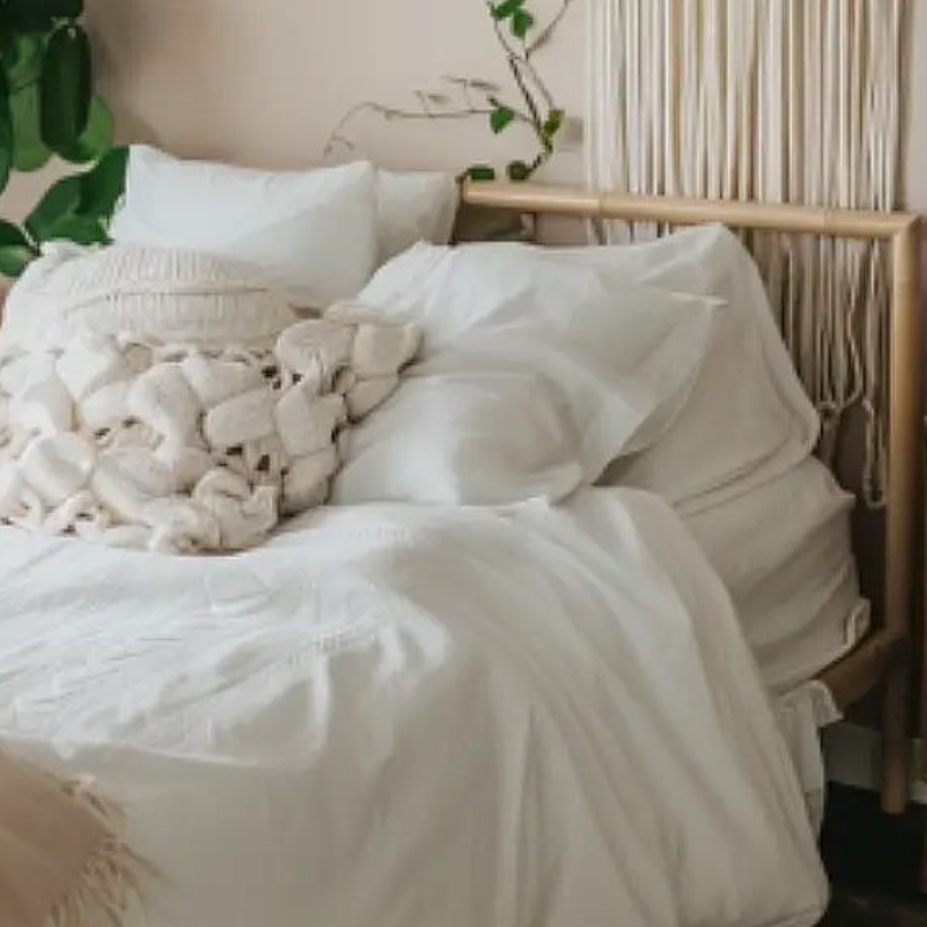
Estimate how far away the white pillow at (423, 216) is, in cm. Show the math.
Edges: (380, 169), (380, 263)
True size: about 15.9 cm
Size in the image = 263 - 169 = 94 px
Focal length: about 2220 px
Distance = focal length * true size / size in the image = 2220 * 15.9 / 94 = 375.5 cm
